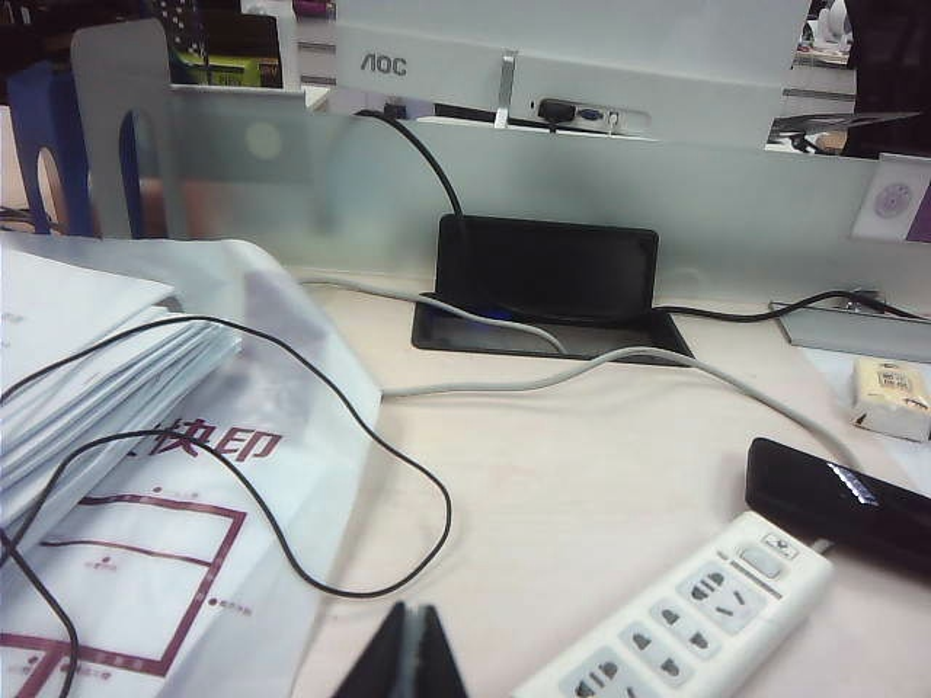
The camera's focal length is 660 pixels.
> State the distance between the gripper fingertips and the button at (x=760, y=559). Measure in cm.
about 32.4cm
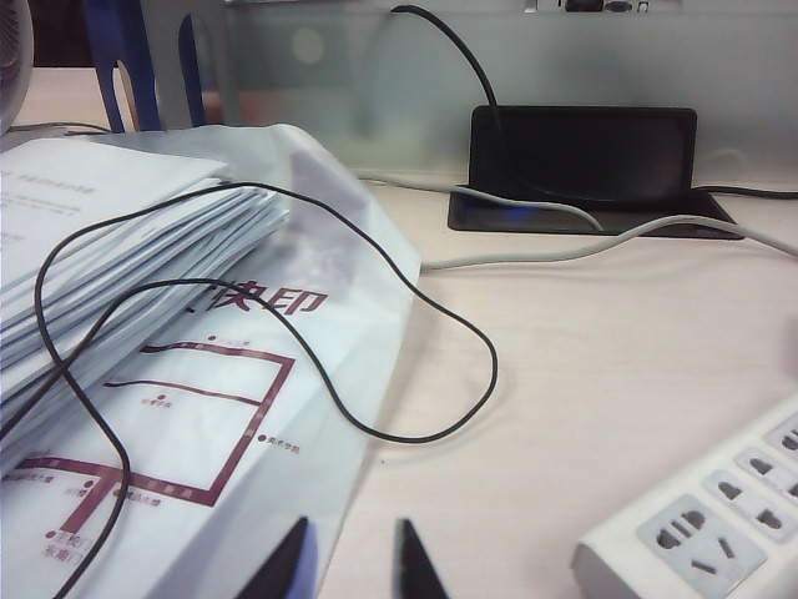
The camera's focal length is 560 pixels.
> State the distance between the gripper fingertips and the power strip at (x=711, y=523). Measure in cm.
about 18.3cm
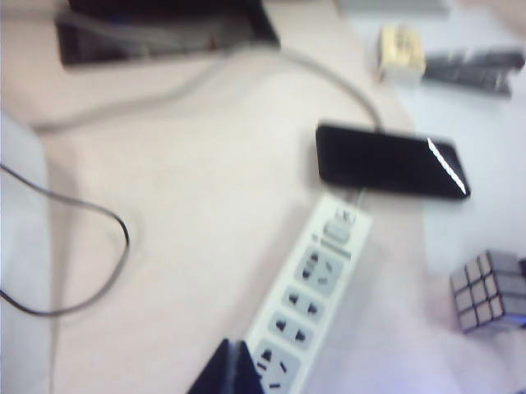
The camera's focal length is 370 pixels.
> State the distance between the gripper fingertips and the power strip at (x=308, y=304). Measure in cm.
about 21.3cm
